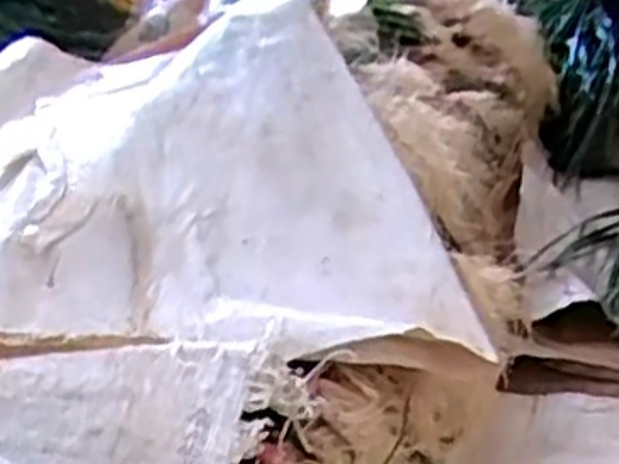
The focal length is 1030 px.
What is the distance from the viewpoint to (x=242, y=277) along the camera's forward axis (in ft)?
2.49

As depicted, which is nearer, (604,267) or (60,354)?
(60,354)

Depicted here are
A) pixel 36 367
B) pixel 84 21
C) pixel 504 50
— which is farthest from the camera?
pixel 84 21

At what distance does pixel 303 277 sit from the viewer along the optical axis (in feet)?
2.56

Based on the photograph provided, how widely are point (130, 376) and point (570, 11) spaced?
1.03 meters

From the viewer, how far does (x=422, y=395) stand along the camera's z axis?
83.3 cm

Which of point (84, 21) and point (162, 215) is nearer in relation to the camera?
point (162, 215)

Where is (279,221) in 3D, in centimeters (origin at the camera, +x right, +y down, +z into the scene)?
(-2.3, -0.8, 80.9)

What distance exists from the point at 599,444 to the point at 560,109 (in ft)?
1.74

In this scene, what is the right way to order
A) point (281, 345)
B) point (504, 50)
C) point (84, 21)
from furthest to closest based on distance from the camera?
point (84, 21) → point (504, 50) → point (281, 345)

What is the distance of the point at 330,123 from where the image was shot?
906mm

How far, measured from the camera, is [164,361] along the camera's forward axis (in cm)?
63.7

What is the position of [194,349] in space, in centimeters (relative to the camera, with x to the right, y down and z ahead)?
(-7.2, 7.3, 64.1)

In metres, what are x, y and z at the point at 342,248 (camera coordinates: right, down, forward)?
(0.026, 0.014, 0.816)

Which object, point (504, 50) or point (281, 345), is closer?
point (281, 345)

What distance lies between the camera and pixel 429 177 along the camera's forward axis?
1.00 m

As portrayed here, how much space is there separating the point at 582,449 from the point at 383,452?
371mm

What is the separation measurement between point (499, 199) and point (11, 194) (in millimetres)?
733

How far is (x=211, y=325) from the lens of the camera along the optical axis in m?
0.71

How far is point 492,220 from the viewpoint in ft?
4.31

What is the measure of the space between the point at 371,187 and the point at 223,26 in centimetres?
21.2

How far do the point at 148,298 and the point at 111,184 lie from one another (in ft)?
0.31

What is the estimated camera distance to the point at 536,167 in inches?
55.53
